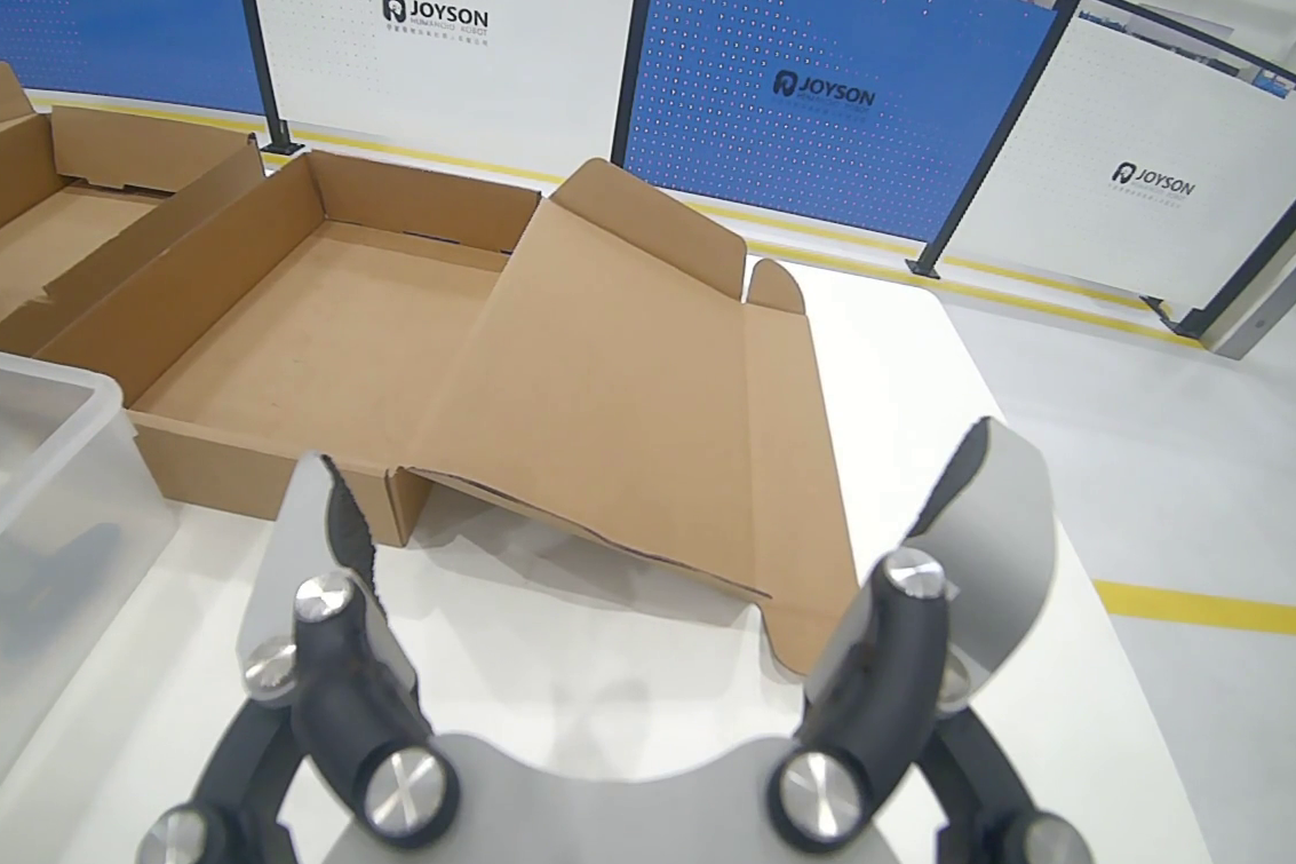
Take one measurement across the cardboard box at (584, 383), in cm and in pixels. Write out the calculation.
Physical size ≈ 48.1 cm
Endpoints: (150, 263), (831, 452)
Size in the image = √((831 - 150)² + (452 - 263)²) = 707 px
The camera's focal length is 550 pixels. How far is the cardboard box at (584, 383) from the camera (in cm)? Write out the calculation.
Depth = focal length × physical size / size in the image = 550 × 48.1 / 707 = 37.4 cm
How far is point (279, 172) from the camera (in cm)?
43.7
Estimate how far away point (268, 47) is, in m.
2.139
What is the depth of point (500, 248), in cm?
51.0
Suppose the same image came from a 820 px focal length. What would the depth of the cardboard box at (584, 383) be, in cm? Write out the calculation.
Depth = focal length × physical size / size in the image = 820 × 48.1 / 707 = 55.8 cm
